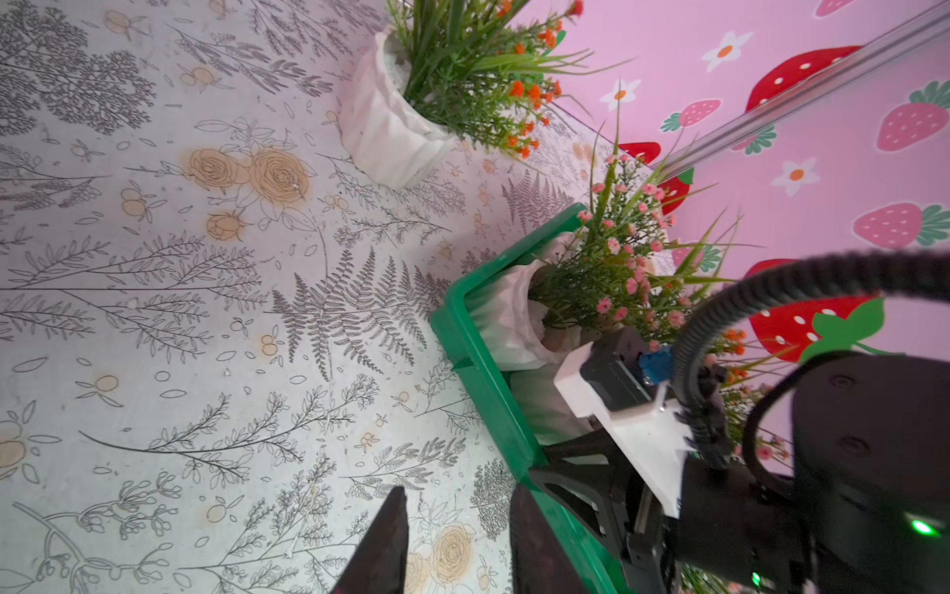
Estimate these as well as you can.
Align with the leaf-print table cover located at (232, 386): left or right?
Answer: left
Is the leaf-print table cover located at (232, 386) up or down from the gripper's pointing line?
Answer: down
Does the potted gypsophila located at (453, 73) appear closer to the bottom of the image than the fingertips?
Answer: no
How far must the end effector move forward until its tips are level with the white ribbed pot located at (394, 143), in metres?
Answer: around 0.222 metres
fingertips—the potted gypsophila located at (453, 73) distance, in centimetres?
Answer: around 23.1 centimetres
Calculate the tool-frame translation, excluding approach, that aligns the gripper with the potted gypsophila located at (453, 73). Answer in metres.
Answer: 0.008 metres to the left, then 0.118 metres up
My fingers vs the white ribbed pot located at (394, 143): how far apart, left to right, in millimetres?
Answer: 55 millimetres to the left
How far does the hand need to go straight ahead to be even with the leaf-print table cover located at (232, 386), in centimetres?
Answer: around 10.3 centimetres
